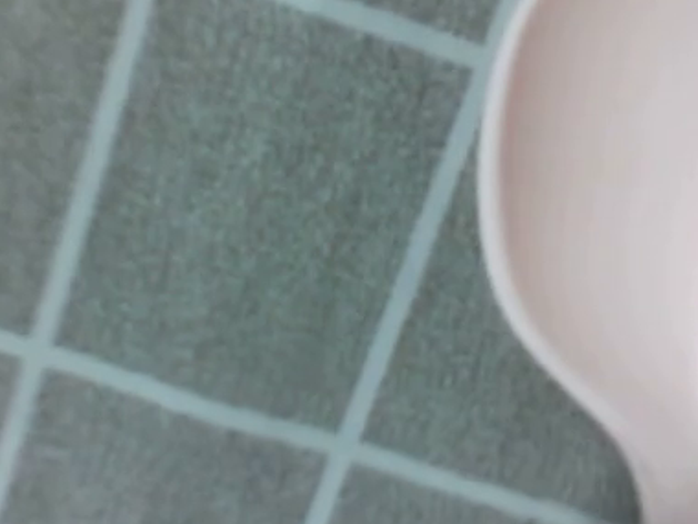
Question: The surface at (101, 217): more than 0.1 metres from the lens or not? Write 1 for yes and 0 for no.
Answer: 1

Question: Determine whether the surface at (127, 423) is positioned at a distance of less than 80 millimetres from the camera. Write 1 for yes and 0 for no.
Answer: 0

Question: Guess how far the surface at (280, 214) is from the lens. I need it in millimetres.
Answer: Looks like 176 millimetres.

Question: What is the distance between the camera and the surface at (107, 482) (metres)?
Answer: The depth is 0.184 metres.

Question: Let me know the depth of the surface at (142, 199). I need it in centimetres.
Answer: Around 17.3 centimetres.

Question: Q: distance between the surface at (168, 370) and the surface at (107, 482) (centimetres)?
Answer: Just about 2.3 centimetres.

